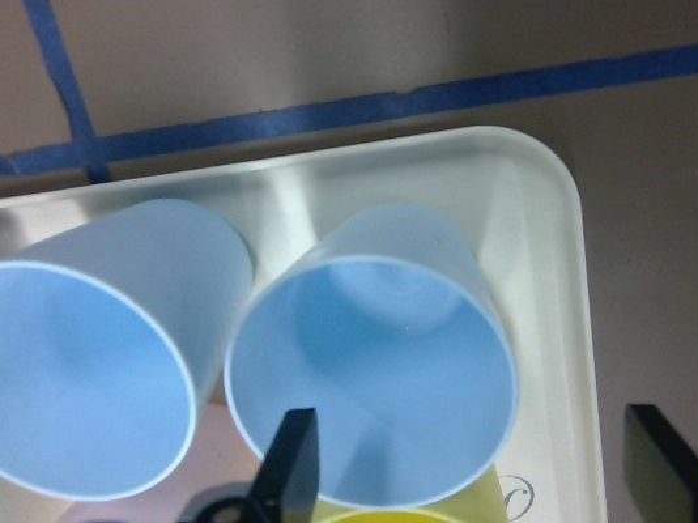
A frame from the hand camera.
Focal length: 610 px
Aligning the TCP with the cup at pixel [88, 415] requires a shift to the left.
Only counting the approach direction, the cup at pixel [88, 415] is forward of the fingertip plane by 27 mm.
